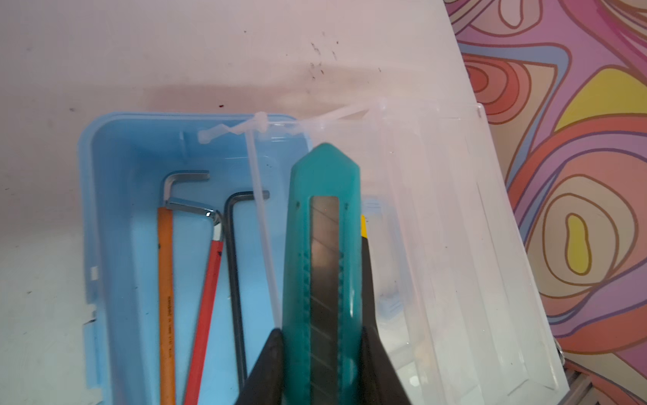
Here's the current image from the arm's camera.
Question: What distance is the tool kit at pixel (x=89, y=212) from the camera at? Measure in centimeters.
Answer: 14.8 cm

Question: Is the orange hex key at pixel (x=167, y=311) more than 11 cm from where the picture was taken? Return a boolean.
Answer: true

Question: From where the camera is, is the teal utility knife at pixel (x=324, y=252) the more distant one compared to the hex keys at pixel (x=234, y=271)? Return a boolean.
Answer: false

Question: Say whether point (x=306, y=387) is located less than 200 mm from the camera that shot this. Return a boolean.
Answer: true

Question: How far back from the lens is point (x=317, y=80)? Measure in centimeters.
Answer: 32.5 cm

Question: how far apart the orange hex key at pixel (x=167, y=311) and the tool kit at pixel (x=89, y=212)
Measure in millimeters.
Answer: 96 mm

